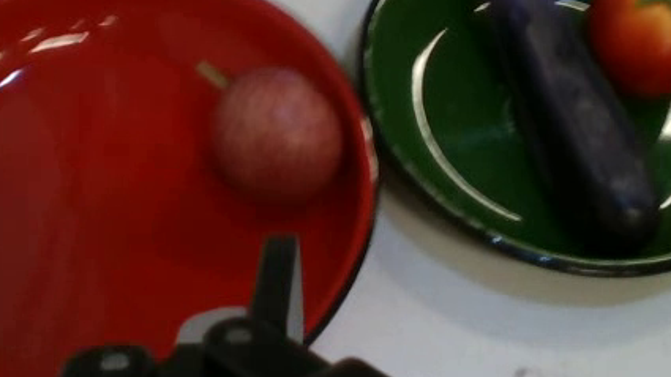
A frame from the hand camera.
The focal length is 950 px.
When the green plate at (x=434, y=92) is moved to the reddish-brown round fruit at (x=277, y=131), does it go right or left in the photo?
Answer:
left
In the picture, would the green plate at (x=434, y=92) be moved right or left to get to the tomato at (x=659, y=21)?
Answer:
right
Is the reddish-brown round fruit at (x=277, y=131) thinner than 3 centimeters across? True or false?
Answer:
false
